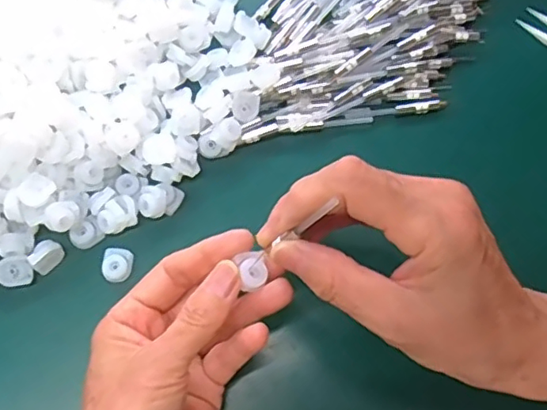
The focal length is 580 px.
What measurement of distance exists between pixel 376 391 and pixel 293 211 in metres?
0.136

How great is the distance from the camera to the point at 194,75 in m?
0.362

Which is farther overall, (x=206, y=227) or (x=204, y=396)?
(x=206, y=227)

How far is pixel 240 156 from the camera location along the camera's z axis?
35.2cm

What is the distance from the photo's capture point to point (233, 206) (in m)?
0.350

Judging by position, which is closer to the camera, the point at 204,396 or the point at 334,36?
the point at 204,396

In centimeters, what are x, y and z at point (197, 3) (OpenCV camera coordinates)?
(-5.0, -13.1, 37.6)

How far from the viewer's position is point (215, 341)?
0.289m

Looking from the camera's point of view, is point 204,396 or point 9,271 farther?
point 9,271

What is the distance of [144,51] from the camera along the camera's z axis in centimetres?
34.9

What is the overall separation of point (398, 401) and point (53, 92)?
0.847ft

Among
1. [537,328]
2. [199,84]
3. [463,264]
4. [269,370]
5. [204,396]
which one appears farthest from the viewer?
[199,84]

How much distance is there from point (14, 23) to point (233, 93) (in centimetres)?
14.1

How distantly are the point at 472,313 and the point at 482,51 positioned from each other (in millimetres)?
220

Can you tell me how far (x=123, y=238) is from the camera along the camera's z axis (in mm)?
333

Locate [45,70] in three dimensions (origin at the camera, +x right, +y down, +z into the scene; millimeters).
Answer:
(-132, -78, 331)

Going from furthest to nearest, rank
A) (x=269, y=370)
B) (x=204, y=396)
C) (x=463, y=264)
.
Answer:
1. (x=269, y=370)
2. (x=204, y=396)
3. (x=463, y=264)

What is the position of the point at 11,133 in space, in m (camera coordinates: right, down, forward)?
(-0.144, -0.039, 0.315)

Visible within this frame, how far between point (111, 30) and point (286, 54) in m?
0.108

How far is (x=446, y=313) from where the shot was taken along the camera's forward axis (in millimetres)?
225

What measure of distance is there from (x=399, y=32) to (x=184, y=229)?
0.611ft

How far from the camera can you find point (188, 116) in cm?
34.2

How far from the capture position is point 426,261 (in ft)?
0.724
